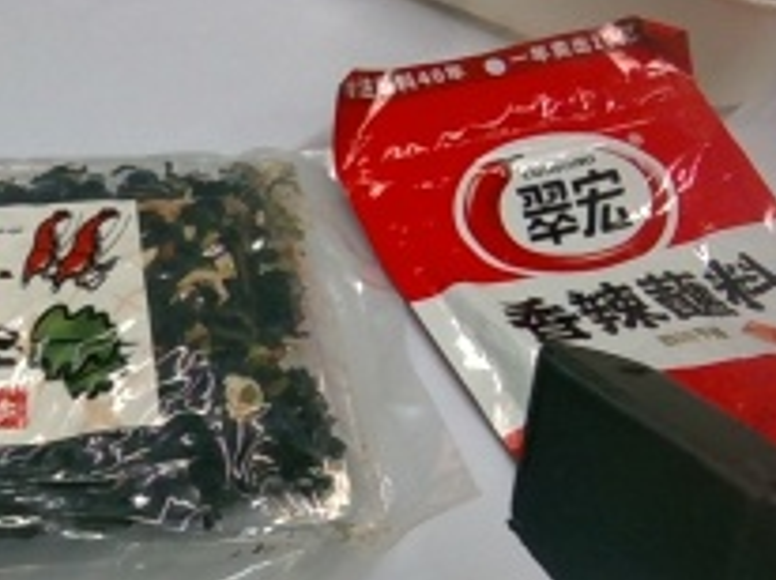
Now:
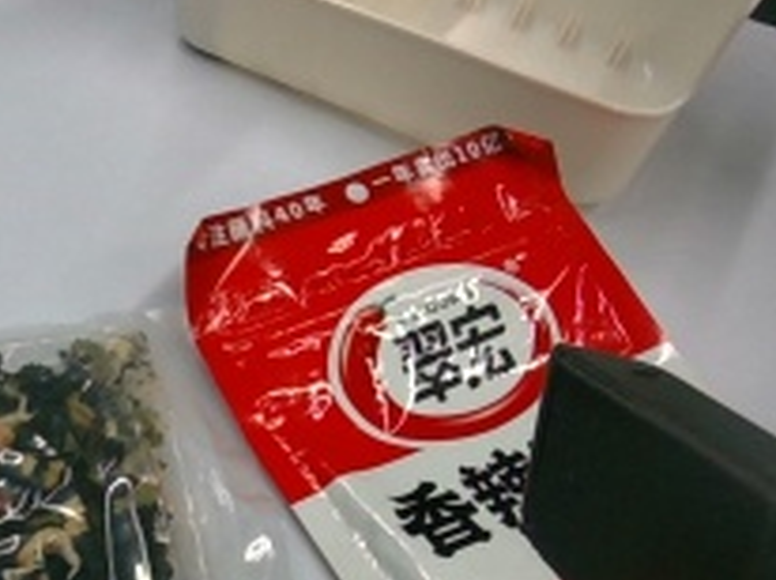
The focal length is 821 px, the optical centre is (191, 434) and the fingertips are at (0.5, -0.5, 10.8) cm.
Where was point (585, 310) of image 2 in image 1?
[704, 182]
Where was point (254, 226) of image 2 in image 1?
[399, 85]
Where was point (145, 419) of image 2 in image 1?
[289, 220]
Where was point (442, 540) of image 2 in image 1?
[545, 335]
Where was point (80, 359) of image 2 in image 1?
[237, 175]
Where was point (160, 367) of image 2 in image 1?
[305, 188]
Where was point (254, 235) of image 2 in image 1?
[397, 92]
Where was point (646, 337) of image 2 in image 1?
[760, 208]
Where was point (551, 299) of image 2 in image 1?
[672, 169]
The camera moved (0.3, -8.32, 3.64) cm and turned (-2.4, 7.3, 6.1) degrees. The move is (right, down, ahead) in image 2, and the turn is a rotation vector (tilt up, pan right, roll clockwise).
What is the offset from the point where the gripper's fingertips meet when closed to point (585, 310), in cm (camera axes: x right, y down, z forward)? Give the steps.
In image 1: (704, 182)
Lens distortion: small
Corrected for the turn = (704, 182) rotated by (2.4, -7.3, -6.1) degrees = (546, 116)
Shift in y = 116 − 310 = -194 px
Pixels from centre = 116 − 434 = -318 px
Depth = (focal length × move down − pixels from centre × move ahead) ÷ shift = (821 × (-8.32) − (-318) × 3.64) ÷ (-194) = (-6830.72 − (-1157.52)) ÷ (-194) = -5673.2 ÷ (-194) = 29.2 cm
Right of the camera = (x − centre x) × depth ÷ focal length = (585 − 191) × 29.2 ÷ 821 = 14.0 cm
Down from the camera = (y − centre y) × depth ÷ focal length = (310 − 434) × 29.2 ÷ 821 = -4.4 cm
Offset = (right, down, depth) − fingertips = (14.0, -4.4, 29.2) − (0.5, -0.5, 10.8) = (13.5, -3.9, 18.4) cm
Between the fingers? no
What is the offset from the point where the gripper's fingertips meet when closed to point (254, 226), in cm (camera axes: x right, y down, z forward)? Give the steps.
In image 1: (399, 85)
Lens distortion: small
Corrected for the turn = (399, 85) rotated by (2.4, -7.3, -6.1) degrees = (254, 37)
Shift in y = 37 − 226 = -189 px
Pixels from centre = 37 − 434 = -397 px
Depth = (focal length × move down − pixels from centre × move ahead) ÷ shift = (821 × (-8.32) − (-397) × 3.64) ÷ (-189) = (-6830.72 − (-1445.08)) ÷ (-189) = -5385.64 ÷ (-189) = 28.5 cm
Right of the camera = (x − centre x) × depth ÷ focal length = (254 − 191) × 28.5 ÷ 821 = 2.2 cm
Down from the camera = (y − centre y) × depth ÷ focal length = (226 − 434) × 28.5 ÷ 821 = -7.2 cm
Offset = (right, down, depth) − fingertips = (2.2, -7.2, 28.5) − (0.5, -0.5, 10.8) = (1.7, -6.7, 17.7) cm
Between the fingers? no
